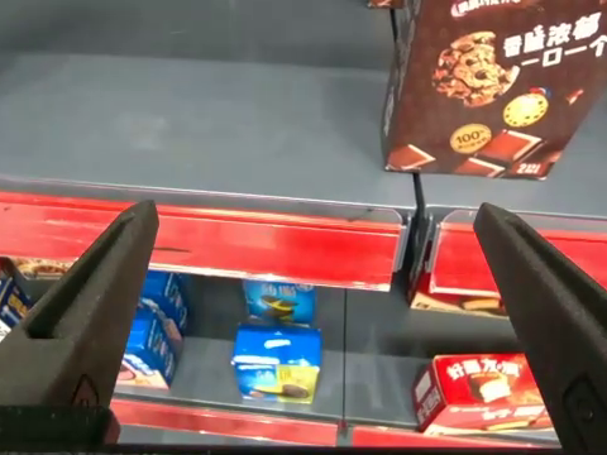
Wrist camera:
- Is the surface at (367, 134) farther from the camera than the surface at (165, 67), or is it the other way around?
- The farther one is the surface at (165, 67).
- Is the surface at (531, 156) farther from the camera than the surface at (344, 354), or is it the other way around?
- The farther one is the surface at (344, 354).
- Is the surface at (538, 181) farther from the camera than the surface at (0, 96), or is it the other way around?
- The farther one is the surface at (0, 96).
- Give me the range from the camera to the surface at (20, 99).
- 27.5 cm.
